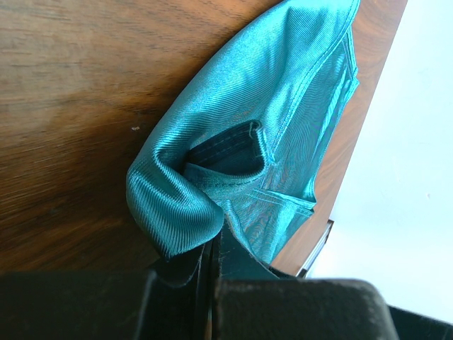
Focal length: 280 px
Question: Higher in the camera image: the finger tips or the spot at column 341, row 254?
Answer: the finger tips

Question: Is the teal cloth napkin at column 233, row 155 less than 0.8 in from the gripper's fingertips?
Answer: no

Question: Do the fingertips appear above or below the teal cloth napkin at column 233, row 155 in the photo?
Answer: below

